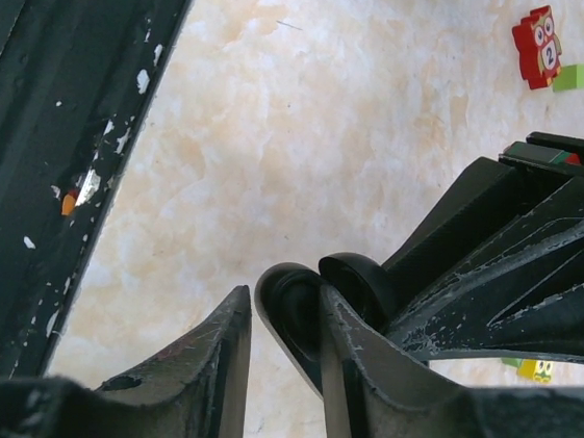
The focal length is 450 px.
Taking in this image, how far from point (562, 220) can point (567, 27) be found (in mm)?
501

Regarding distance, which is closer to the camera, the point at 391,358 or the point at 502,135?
the point at 391,358

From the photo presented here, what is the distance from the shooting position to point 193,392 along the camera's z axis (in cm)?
6.6

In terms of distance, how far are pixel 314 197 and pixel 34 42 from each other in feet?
0.58

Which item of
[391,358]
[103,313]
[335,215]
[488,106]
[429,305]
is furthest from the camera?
[488,106]

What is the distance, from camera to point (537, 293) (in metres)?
0.14

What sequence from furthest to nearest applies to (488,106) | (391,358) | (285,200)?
(488,106) → (285,200) → (391,358)

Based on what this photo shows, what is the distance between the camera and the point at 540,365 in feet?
1.60

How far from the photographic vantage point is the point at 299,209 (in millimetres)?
296

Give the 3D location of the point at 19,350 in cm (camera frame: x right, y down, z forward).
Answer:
(-12.4, 6.0, 20.3)

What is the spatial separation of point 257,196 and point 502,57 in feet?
1.01

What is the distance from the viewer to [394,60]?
0.34 meters

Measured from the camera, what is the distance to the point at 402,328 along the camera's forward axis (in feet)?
0.45

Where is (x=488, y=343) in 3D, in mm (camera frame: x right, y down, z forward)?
(65, 41, 145)

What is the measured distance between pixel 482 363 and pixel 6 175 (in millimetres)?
435

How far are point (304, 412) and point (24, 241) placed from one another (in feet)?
0.68

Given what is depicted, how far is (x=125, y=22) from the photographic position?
0.22m

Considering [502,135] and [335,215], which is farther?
[502,135]

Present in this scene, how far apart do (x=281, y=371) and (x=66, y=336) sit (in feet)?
0.45

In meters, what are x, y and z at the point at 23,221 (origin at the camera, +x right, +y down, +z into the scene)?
(-0.120, 0.001, 0.201)

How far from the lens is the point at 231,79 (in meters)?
0.26

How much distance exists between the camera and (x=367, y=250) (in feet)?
1.11
